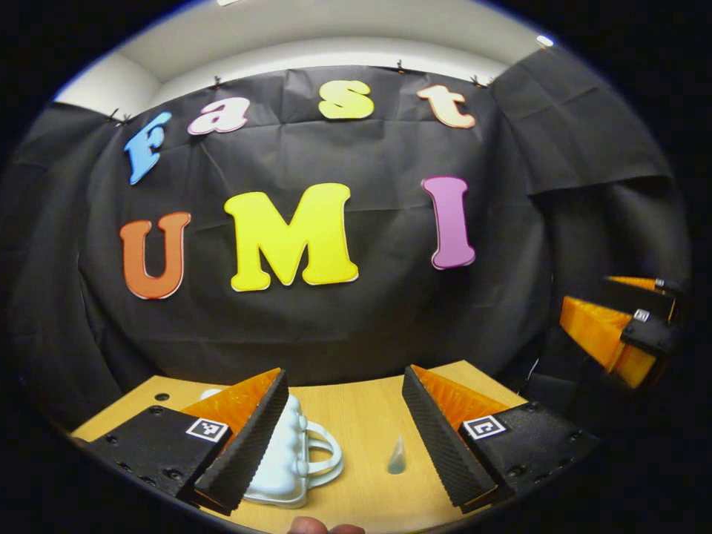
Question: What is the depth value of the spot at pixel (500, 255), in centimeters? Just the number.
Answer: 60.2

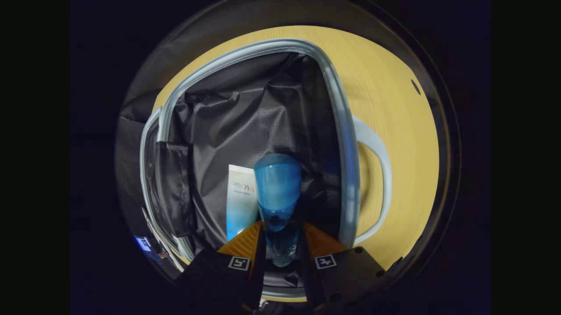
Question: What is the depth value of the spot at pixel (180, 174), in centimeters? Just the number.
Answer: 20.7

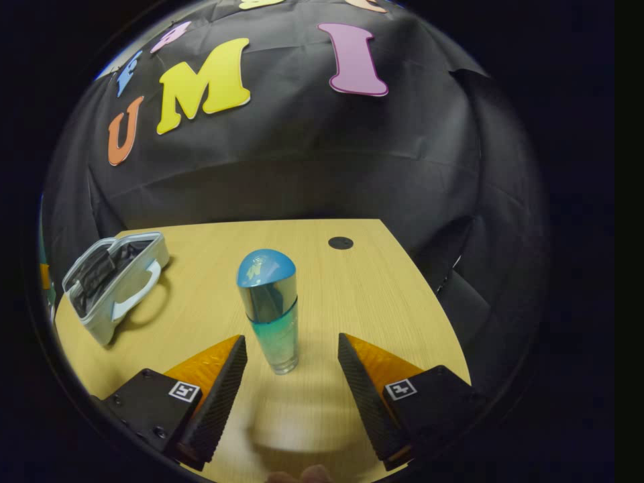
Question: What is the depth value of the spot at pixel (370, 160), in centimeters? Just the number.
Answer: 57.7

